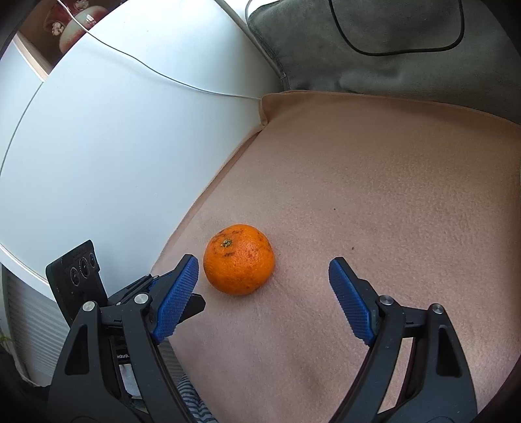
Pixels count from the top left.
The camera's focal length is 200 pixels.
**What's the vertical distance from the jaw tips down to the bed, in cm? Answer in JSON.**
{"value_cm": 6.3}

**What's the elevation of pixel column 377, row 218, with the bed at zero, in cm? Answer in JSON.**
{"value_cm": 0.0}

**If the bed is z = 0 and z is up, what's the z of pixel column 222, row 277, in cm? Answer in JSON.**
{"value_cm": 4.2}

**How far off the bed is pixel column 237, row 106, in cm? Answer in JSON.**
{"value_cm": 6.6}

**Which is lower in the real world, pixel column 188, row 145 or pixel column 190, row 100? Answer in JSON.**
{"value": "pixel column 188, row 145"}

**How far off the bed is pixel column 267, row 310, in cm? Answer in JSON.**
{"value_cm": 0.0}

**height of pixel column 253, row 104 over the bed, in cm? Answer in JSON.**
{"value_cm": 4.6}

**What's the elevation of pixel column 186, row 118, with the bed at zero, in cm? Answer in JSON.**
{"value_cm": 11.7}

